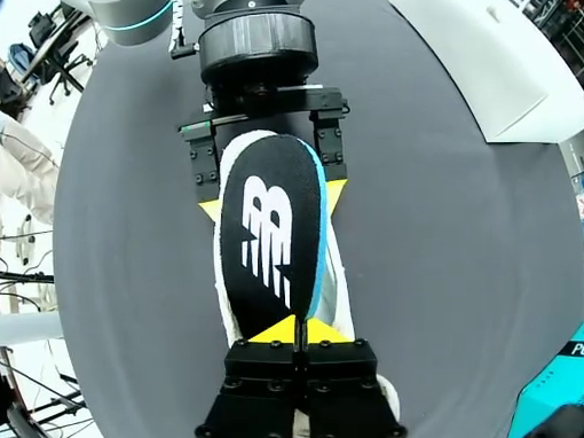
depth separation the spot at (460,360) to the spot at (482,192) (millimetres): 40
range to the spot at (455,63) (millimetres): 246
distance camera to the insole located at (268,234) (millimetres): 114
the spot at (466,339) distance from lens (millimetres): 196
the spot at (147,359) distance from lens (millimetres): 204
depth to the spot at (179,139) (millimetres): 258
